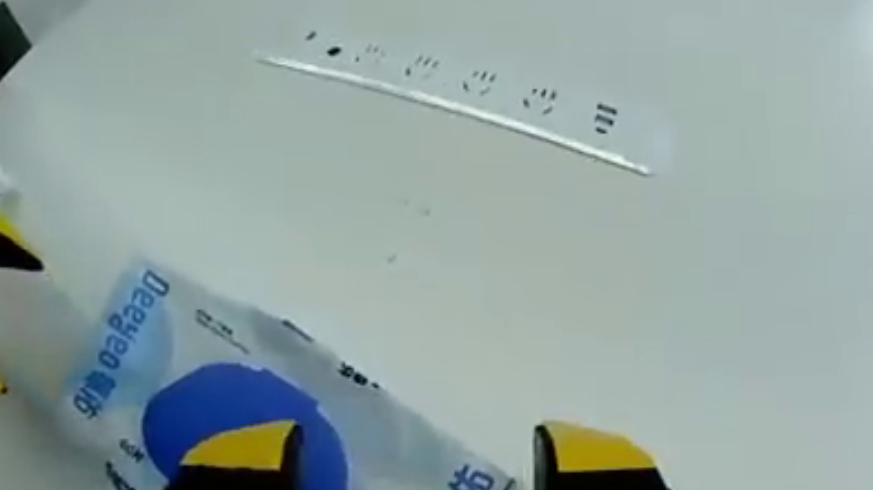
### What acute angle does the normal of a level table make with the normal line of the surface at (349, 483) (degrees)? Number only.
1

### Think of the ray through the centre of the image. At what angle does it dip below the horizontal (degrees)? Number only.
60

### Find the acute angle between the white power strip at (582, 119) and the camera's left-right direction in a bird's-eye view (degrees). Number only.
26

